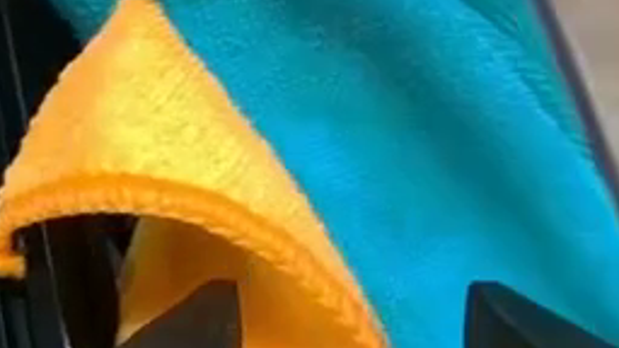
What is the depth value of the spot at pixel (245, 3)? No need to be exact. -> Around 0.18 m.
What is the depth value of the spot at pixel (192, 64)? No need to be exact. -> Around 0.14 m.
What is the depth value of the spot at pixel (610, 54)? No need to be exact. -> Around 0.20 m.
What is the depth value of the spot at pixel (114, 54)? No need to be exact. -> Around 0.13 m.
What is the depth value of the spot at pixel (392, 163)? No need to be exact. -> Around 0.19 m.
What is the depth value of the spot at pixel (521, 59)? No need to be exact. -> Around 0.18 m.
